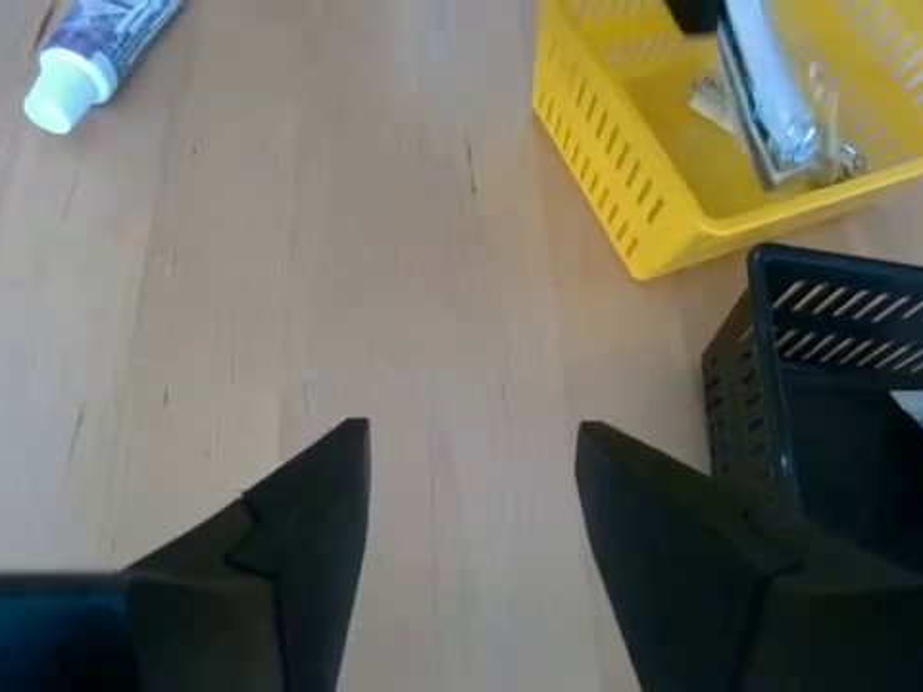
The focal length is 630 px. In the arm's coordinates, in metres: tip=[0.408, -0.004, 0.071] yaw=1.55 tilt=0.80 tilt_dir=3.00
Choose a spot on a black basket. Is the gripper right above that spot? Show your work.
Black basket: pixel (850, 327)
Where the gripper would land: (422, 524)
Error right in the image ≈ 0.138 m
Error up in the image ≈ 0.060 m
Image right, in the arm's axes = (cos(yaw), sin(yaw)) = (cos(1.55), sin(1.55)) = (0.021, 1.000)
Image up, in the arm's axes = (-sin(yaw), cos(yaw)) = (-1.000, 0.021)
Move = error right × image right + error up × image up = 0.138 × (0.021, 1.000) + 0.060 × (-1.000, 0.021) = (-0.057, 0.139) m
New position = tip + move = (0.408, -0.004) + (-0.057, 0.139) = (0.351, 0.135) m
Distance to move = √((-0.057)² + 0.139²) = 0.150 m
Lined up (within 0.02 m)? 0.150 ≥ 0.02, so no
